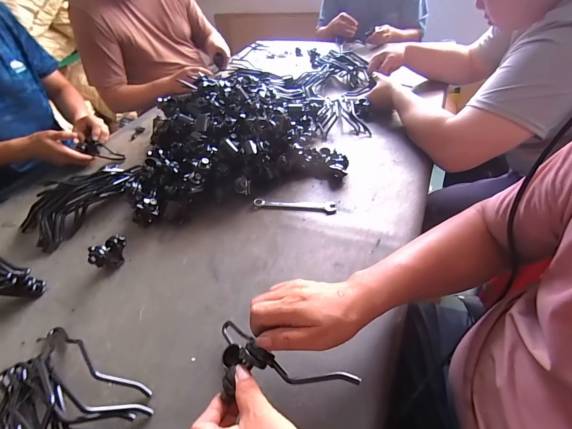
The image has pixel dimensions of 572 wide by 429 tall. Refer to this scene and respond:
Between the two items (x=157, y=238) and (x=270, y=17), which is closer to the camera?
(x=157, y=238)

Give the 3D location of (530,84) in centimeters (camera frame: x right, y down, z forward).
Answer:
(43.7, -23.2, 51.5)

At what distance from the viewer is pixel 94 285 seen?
53.4cm

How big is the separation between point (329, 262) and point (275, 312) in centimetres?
20.0

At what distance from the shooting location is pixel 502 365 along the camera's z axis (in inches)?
12.20

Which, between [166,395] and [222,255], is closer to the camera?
[166,395]

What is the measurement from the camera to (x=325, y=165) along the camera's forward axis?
660 millimetres

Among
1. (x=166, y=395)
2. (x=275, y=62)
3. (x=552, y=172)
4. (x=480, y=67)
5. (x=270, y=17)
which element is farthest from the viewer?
(x=270, y=17)

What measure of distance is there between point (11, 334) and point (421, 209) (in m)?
0.707

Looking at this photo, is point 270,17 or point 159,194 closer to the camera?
point 159,194

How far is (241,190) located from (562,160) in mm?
506

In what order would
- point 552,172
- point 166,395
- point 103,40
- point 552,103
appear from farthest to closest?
point 103,40, point 552,103, point 166,395, point 552,172

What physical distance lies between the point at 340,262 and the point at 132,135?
786mm

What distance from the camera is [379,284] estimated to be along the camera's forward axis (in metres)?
0.353

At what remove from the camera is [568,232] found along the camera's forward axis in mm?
262

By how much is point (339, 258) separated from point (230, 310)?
0.634ft

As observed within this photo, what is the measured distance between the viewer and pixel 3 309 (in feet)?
1.733

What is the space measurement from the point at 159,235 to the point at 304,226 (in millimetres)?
288

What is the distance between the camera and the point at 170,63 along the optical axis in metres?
1.210

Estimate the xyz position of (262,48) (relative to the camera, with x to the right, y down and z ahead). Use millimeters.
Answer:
(-108, -768, 1384)

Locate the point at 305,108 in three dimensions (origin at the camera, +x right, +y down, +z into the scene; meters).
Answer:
(0.054, -0.285, 0.803)

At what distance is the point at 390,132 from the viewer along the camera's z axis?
0.773 meters

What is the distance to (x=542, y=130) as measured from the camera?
55.0 cm
